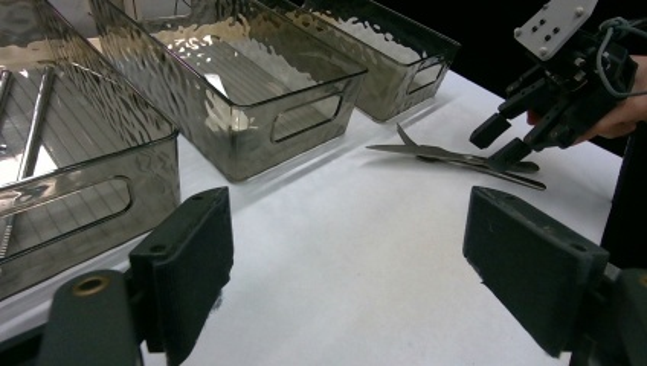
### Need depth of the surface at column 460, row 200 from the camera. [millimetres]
about 332 millimetres

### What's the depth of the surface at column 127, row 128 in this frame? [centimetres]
about 26.0 centimetres

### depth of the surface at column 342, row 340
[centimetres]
about 20.6 centimetres

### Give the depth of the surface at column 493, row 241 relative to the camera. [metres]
about 0.087 metres

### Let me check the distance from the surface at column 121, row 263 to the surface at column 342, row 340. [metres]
about 0.147 metres

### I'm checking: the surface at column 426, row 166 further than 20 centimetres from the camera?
yes

